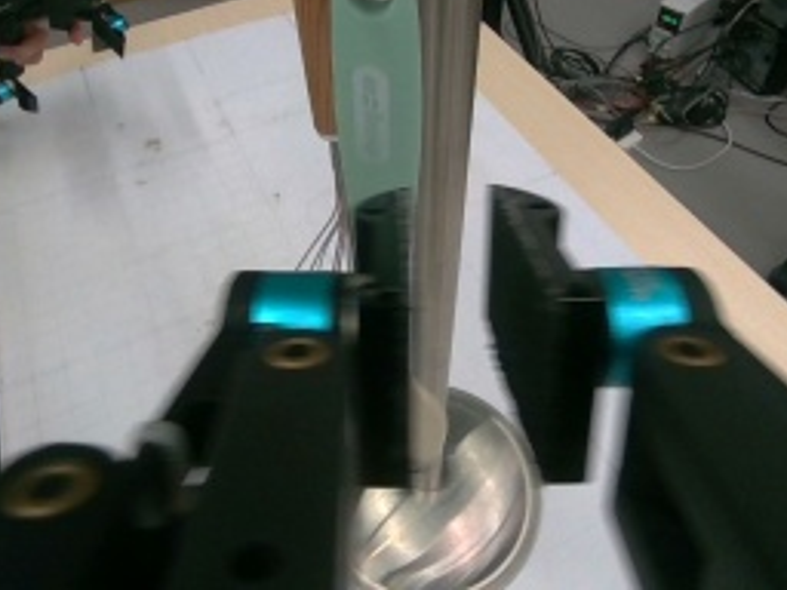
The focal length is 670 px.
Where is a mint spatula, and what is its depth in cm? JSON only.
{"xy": [367, 53], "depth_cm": 11.8}
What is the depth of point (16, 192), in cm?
63.9
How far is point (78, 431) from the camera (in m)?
0.472
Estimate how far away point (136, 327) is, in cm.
53.0
